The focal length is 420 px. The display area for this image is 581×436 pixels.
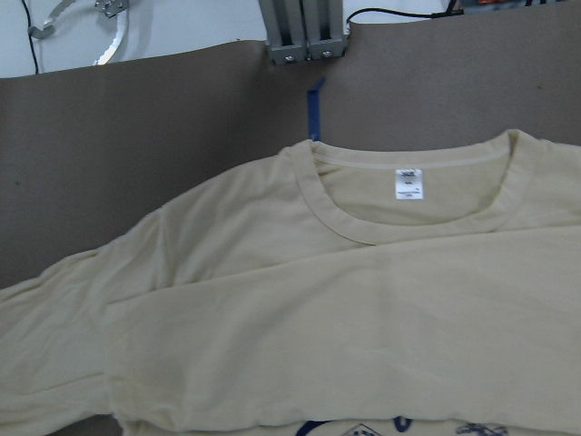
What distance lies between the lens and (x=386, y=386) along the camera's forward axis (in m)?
0.30

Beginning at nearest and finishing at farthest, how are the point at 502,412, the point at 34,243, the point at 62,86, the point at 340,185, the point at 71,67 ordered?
the point at 502,412 → the point at 340,185 → the point at 34,243 → the point at 62,86 → the point at 71,67

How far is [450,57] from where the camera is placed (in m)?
0.36

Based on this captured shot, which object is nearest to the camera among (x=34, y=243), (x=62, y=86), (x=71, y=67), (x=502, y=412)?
(x=502, y=412)

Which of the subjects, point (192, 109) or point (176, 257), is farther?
point (192, 109)

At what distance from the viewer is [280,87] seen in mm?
376

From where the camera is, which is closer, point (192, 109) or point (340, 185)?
point (340, 185)

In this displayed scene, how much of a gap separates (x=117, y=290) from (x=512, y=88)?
366 mm

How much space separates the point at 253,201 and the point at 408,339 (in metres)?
0.16

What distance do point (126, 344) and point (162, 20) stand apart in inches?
16.39

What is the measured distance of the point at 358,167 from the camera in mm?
346

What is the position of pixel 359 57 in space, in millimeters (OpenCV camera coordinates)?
(61, -141, 372)

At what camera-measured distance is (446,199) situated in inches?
12.96

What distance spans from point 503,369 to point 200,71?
1.149ft

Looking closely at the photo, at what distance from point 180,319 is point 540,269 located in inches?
10.82

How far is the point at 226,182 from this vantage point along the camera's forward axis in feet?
1.17

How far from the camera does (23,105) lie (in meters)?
0.41

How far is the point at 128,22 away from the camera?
1.797 feet

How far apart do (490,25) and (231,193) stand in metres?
0.27

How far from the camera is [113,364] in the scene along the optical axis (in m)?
0.33

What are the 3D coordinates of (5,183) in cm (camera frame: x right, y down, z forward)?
(-26.7, -3.1, 39.1)

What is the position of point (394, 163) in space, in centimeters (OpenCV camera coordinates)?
(8.4, -4.3, 34.3)

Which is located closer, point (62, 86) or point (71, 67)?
point (62, 86)
